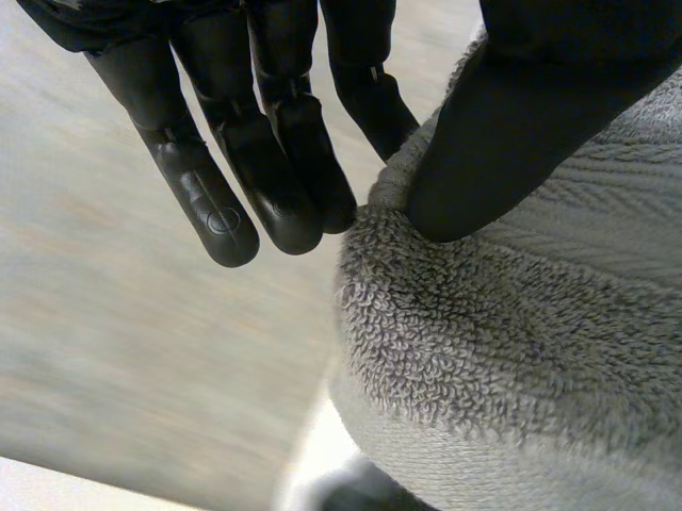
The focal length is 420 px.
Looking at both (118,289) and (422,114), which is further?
(422,114)

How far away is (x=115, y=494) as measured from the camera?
539 mm

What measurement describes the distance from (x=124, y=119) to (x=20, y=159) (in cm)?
13.3

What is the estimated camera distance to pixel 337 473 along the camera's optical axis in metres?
0.554

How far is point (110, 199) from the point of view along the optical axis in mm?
546

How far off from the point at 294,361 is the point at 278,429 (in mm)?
102

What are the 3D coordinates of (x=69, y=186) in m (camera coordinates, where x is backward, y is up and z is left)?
(-0.534, 0.093, 0.351)

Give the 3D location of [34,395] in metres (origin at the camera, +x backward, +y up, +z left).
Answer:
(-0.532, -0.175, 0.395)

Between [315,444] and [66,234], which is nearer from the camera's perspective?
[66,234]

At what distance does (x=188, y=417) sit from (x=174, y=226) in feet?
0.873

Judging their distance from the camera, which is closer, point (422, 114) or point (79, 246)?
point (79, 246)

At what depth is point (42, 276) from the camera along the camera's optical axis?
1.739 ft

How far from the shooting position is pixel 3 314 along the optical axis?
521mm

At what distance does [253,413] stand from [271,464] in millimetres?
83

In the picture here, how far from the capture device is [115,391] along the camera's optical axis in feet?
1.820

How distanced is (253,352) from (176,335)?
10.7 cm

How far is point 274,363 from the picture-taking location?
604mm

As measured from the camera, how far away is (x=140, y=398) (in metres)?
0.562

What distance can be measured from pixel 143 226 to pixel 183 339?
0.162 metres

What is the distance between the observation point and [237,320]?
58.9 centimetres

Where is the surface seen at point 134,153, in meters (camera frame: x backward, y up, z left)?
(-0.552, 0.140, 0.275)
